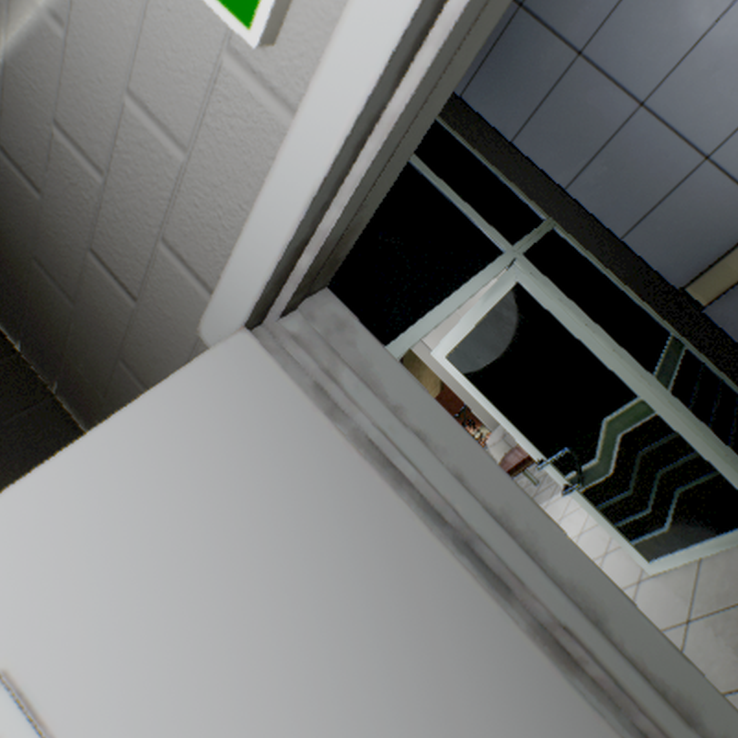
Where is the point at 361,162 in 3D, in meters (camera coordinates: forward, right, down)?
(0.79, -0.01, -0.29)

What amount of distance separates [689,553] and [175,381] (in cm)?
366

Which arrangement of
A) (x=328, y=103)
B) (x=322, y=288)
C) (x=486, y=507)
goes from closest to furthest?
(x=328, y=103) < (x=486, y=507) < (x=322, y=288)

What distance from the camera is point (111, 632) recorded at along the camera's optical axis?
0.77 metres

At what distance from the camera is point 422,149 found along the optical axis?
366 cm

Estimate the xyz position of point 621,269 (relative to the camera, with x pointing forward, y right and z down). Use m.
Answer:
(3.80, 1.67, -0.67)

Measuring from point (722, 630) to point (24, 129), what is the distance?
139 inches

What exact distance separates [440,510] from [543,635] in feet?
0.80

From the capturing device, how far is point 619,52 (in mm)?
3196

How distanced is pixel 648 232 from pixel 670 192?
287 millimetres

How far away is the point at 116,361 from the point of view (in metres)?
1.38

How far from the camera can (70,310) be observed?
1398mm

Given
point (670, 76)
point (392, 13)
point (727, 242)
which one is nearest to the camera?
point (392, 13)

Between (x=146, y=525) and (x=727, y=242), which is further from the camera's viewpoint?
(x=727, y=242)

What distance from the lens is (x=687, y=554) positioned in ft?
12.0

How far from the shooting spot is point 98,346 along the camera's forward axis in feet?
4.59

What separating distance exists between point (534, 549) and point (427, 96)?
79 centimetres

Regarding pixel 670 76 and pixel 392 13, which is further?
pixel 670 76

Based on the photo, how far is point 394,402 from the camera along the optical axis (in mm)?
1121

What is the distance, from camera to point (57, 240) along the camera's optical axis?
4.23 feet

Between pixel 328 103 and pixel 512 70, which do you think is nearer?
pixel 328 103

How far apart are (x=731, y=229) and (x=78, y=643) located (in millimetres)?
3765

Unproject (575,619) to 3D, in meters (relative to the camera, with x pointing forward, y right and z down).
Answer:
(1.01, 0.33, 0.39)
